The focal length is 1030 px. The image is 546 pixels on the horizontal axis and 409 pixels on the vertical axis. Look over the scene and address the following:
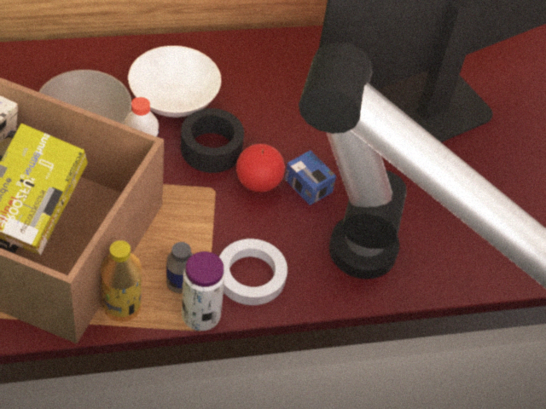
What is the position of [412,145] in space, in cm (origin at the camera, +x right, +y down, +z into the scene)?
(19.4, -8.3, 143.6)

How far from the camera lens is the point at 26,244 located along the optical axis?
60.33 inches

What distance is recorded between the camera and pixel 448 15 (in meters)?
1.74

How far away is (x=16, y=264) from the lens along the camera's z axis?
1468 millimetres

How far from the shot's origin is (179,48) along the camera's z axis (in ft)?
6.30

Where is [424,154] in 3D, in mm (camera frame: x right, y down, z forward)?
(211, -70, 1437)

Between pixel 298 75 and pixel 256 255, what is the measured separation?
43.7 cm

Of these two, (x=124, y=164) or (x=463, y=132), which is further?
(x=463, y=132)

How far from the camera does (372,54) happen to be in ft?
5.64

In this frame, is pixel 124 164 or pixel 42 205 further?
pixel 124 164

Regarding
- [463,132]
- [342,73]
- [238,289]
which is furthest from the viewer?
[463,132]

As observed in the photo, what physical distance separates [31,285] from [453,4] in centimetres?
82.5

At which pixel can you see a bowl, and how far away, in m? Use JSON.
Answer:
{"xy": [175, 80], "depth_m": 1.934}

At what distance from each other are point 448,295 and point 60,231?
64.9 cm

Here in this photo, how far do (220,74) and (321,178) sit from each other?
0.34m

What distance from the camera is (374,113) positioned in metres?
1.43

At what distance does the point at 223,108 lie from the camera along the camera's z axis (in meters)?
1.91

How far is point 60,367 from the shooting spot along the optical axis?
8.051 ft
